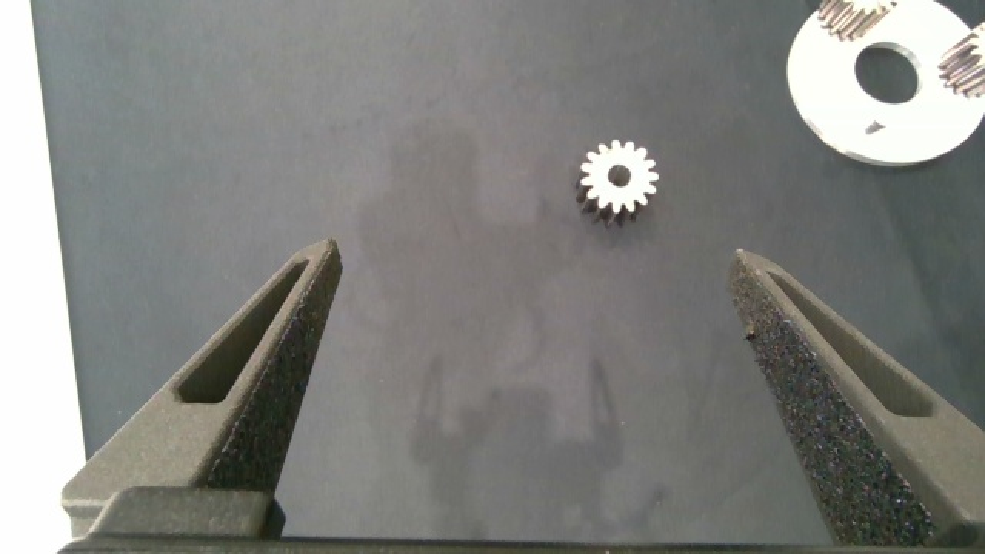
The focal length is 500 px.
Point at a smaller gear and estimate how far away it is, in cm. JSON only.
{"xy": [621, 176], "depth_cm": 34.1}
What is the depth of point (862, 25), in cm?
35.7
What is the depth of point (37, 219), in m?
0.36
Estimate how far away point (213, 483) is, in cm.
6.8
